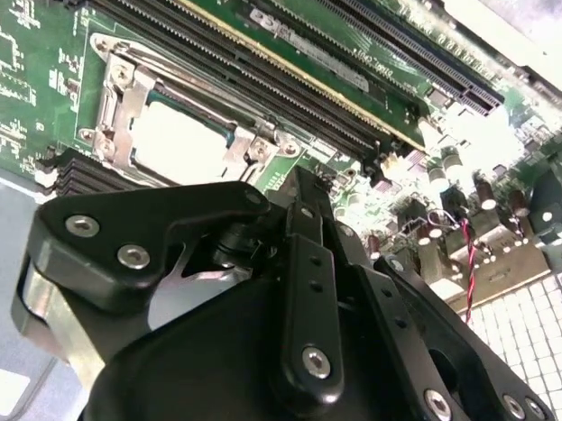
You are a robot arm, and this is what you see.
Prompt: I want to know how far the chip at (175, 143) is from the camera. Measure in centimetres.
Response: 17.2 cm

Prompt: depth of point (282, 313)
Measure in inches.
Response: 2.8 in

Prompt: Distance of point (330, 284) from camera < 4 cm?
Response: no

